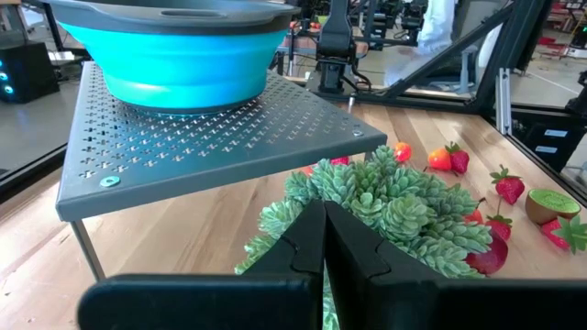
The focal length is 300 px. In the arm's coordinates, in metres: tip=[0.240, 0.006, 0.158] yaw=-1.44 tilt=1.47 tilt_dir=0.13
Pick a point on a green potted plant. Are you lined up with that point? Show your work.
Green potted plant: pixel (385, 206)
Spot straight below the gripper: below the picture
Offset right in the picture ≈ 0.042 m
Offset up in the picture ≈ 0.049 m
Picture right, in the arm's axes = (cos(yaw), sin(yaw)) = (cos(-1.44), sin(-1.44)) = (0.130, -0.991)
Picture up, in the arm's axes = (-sin(yaw), cos(yaw)) = (0.991, 0.130)
Move = offset right × picture right + offset up × picture up = 0.042 × (0.130, -0.991) + 0.049 × (0.991, 0.130) = (0.054, -0.035) m
New position = tip + move = (0.240, 0.006) + (0.054, -0.035) = (0.294, -0.029) m
Distance to move = √(0.054² + (-0.035)²) = 0.064 m
Lined up (within 0.02 m)? 0.064 ≥ 0.02, so no
